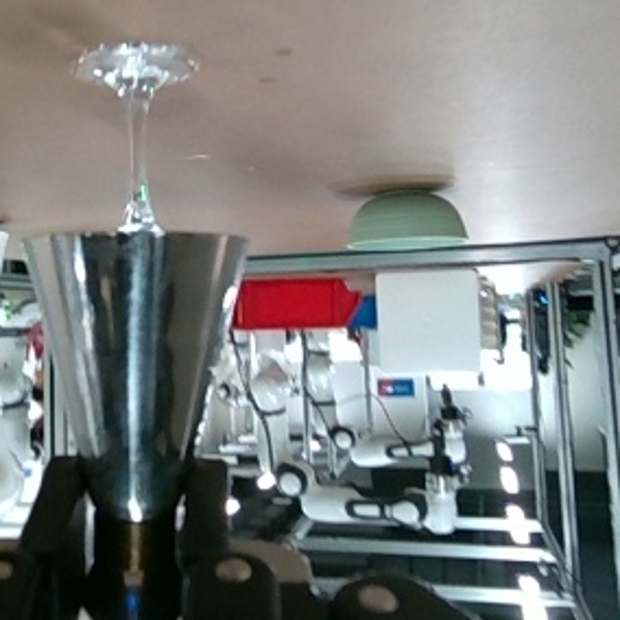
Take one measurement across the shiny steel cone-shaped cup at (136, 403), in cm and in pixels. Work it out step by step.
Physical size ~ 4.9 cm
Endpoints: (136, 234), (136, 520)
Size in the image = 520 - 234 = 286 px
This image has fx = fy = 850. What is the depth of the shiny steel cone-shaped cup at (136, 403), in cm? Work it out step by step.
Depth = focal length * physical size / size in the image = 850 * 4.9 / 286 = 14.6 cm
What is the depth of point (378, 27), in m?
0.412
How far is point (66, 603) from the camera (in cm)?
13.2
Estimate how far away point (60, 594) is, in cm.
12.9
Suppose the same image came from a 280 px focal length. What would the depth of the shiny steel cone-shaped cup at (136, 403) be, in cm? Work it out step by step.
Depth = focal length * physical size / size in the image = 280 * 4.9 / 286 = 4.8 cm
